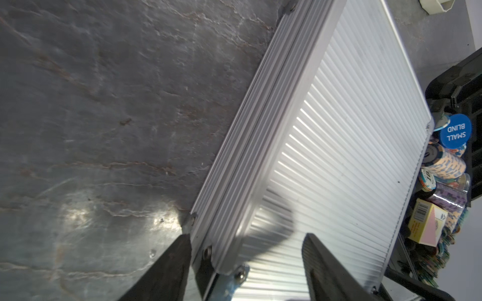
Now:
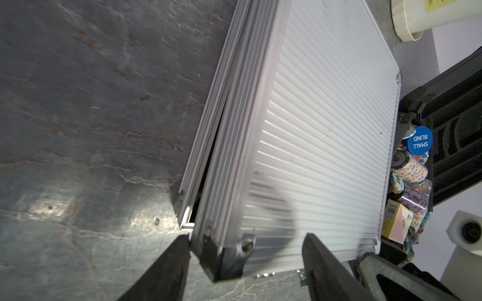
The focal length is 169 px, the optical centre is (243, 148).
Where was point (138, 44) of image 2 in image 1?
[111, 62]
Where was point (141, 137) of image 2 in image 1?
[126, 165]
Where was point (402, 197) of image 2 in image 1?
[434, 195]
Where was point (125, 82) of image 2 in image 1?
[101, 108]
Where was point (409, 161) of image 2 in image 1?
[442, 156]
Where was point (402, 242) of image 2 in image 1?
[435, 245]
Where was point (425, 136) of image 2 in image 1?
[462, 125]
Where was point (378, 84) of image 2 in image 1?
[403, 74]
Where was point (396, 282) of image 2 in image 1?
moved
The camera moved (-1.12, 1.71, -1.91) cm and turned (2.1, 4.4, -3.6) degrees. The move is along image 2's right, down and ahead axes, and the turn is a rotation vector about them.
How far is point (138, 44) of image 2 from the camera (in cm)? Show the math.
Match in image 1: (111, 62)
Lens distortion: small, but non-square pixels can throw off triangulation
Depth: about 11.5 cm
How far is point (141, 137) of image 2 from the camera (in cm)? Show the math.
Match in image 1: (126, 165)
Lens distortion: small
With the camera's turn undone = (126, 165) rotated by (-2.1, -4.4, 3.6) degrees = (104, 164)
Disparity in x = 104 - 141 = -37 px
Pixels from centre = 104 - 243 = -139 px
Depth = (focal length * move right - pixels from centre * move ahead) / disparity = (169 * (-1.12) - (-139) * (-1.91)) / (-37) = (-189.28 - 265.49) / (-37) = -454.77 / (-37) = 12.3 cm
